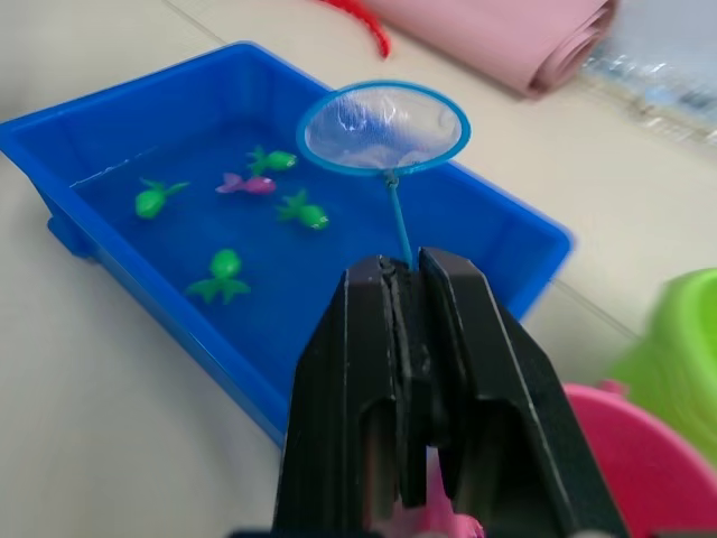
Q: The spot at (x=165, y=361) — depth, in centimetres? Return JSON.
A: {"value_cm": 24.4}
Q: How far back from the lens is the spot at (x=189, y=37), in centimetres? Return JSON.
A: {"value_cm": 48.9}
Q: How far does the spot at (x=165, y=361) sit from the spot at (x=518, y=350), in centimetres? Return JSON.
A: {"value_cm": 22.7}
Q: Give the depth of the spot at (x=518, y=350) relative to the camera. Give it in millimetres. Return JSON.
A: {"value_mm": 63}
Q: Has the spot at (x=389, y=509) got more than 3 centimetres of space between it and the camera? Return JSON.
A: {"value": true}
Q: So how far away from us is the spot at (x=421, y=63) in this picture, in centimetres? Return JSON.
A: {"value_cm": 52.1}
